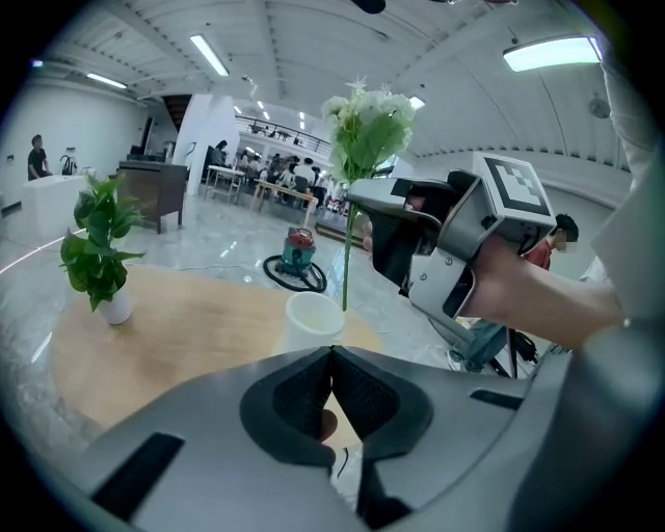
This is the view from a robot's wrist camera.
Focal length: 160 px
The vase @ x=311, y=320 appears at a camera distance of 0.2 m.
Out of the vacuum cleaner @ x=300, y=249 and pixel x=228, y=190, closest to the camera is the vacuum cleaner @ x=300, y=249.
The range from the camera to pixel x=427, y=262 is 0.1 m.
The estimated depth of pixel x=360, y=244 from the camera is 3.8 m.
